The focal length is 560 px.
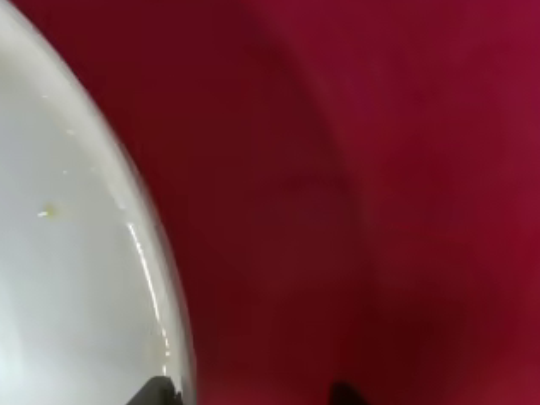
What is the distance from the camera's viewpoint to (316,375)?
106 millimetres

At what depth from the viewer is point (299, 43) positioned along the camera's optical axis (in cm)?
10.3

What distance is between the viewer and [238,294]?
0.109 meters

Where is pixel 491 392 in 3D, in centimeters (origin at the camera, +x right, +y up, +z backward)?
(3.9, -3.3, -9.9)

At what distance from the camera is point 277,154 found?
105 millimetres

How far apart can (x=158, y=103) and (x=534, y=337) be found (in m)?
0.081

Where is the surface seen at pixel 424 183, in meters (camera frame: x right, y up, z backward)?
(0.027, 0.003, -0.099)

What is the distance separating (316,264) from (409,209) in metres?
0.020

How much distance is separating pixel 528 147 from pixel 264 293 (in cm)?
5.4

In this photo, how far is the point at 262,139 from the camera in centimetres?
10.6

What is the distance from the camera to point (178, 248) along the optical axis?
10.9cm

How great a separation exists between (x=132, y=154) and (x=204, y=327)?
38 millimetres

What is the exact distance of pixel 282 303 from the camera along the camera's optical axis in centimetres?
10.7

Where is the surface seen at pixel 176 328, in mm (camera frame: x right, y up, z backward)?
(-17, -23, -100)

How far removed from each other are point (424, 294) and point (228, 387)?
0.042 meters

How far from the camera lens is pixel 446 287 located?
9.9cm

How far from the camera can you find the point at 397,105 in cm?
9.9

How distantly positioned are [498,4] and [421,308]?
54 millimetres
